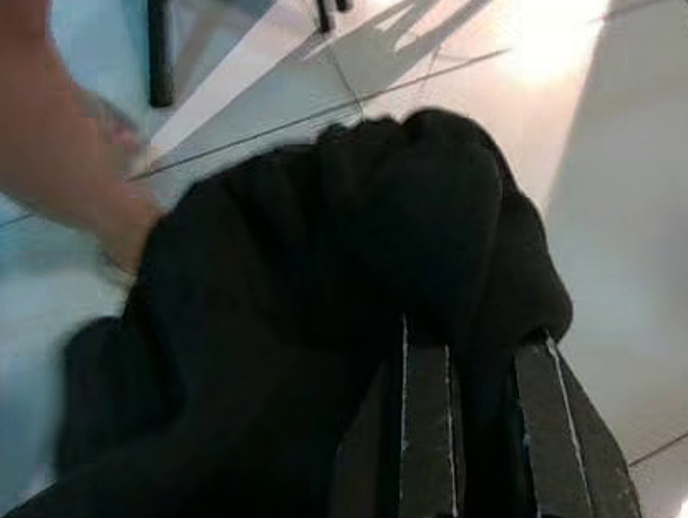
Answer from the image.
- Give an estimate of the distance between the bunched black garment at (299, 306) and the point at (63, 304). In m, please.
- 0.811 m
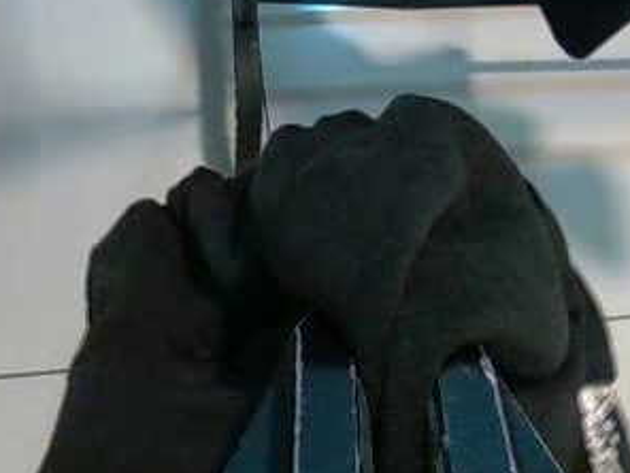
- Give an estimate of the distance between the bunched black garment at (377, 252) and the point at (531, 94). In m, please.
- 0.909 m
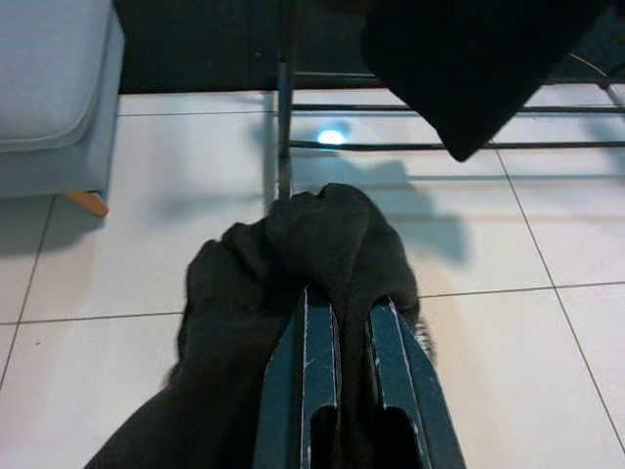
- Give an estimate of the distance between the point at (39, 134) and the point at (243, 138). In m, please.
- 0.504 m
